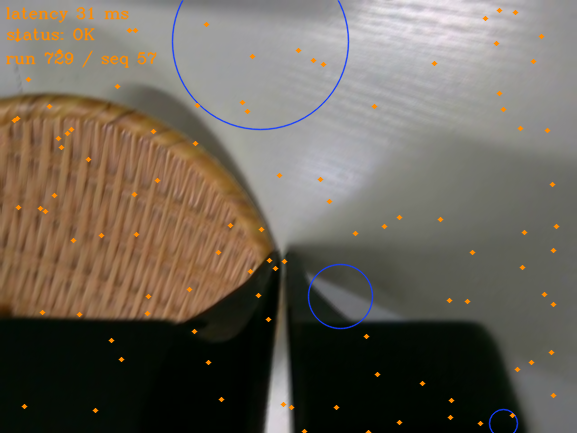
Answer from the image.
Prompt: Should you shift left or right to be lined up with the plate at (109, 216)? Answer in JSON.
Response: {"result": "left"}

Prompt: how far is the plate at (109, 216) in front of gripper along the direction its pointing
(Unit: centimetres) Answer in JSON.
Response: {"result_cm": 2.1}

